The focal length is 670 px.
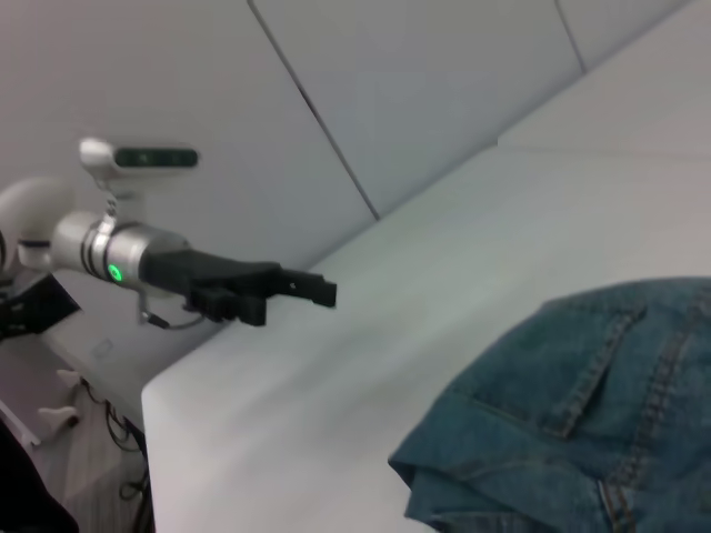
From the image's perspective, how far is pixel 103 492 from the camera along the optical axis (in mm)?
2165

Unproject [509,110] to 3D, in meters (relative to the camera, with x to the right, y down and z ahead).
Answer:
(0.226, -0.244, 1.046)

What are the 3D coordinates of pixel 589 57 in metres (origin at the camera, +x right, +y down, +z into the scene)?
(0.355, -0.331, 1.064)

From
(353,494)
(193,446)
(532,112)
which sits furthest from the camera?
(532,112)

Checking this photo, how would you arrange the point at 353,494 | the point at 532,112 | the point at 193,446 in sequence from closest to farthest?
1. the point at 353,494
2. the point at 193,446
3. the point at 532,112

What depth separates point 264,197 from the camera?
938 millimetres

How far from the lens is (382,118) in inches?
38.16

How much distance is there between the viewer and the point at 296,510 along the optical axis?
0.54m

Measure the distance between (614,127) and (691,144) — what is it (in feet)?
0.52

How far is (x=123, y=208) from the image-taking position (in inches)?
22.50

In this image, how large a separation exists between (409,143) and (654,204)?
430 mm

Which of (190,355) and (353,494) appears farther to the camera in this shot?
(190,355)

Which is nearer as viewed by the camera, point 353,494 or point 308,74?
point 353,494

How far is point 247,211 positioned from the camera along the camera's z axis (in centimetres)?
93.5

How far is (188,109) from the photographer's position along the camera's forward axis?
86.2cm

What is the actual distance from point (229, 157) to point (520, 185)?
15.10 inches

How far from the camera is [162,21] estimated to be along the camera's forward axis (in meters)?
0.82

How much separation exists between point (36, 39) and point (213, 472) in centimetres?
53.0

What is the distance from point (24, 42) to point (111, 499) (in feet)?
5.54

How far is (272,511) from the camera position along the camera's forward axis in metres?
0.56

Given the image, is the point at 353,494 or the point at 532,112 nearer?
the point at 353,494

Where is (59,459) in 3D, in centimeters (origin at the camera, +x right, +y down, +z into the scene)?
(-115.7, 72.9, 258.9)

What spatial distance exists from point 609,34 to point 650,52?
7.8 cm
